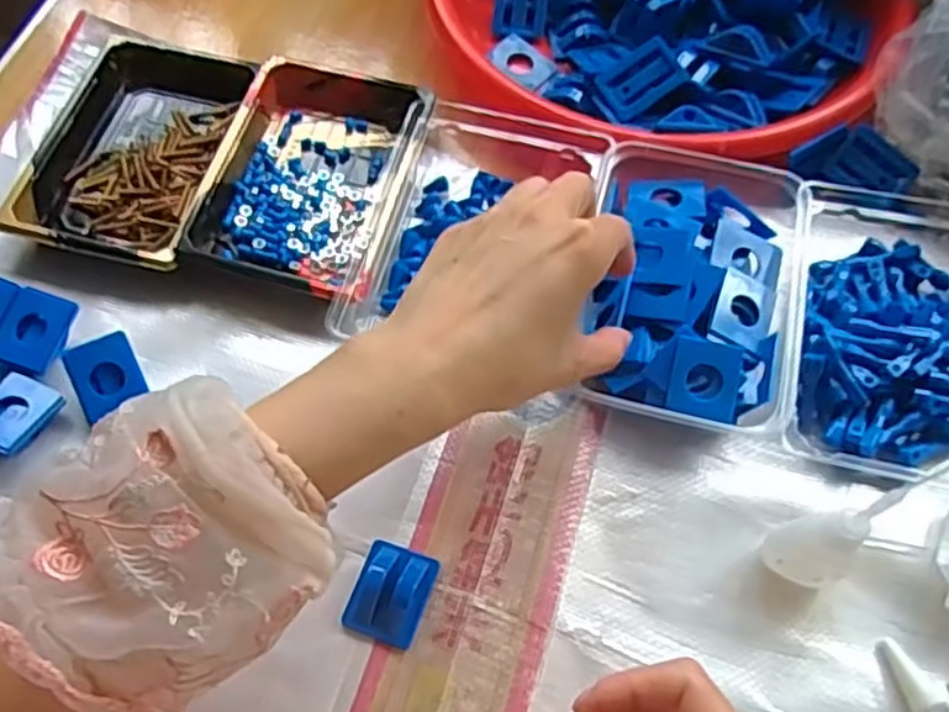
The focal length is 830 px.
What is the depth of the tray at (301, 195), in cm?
48.9
